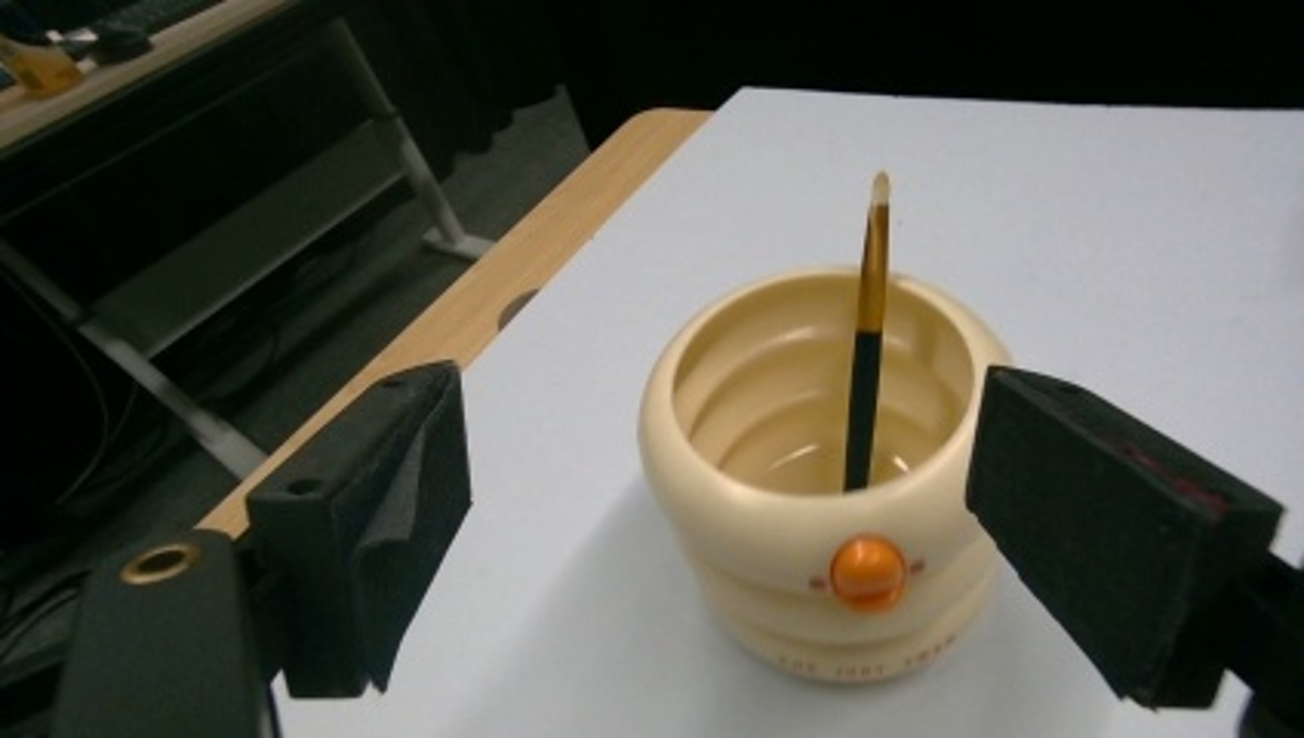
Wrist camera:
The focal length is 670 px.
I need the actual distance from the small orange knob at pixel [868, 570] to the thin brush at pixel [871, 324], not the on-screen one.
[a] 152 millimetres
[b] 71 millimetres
[b] 71 millimetres
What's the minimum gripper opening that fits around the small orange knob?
17 millimetres.
